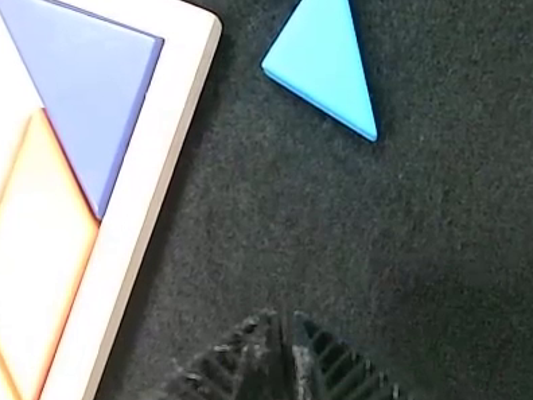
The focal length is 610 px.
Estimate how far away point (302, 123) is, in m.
0.160
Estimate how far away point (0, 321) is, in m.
0.157
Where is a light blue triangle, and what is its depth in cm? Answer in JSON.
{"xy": [325, 51], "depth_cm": 15.2}
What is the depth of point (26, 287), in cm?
15.7
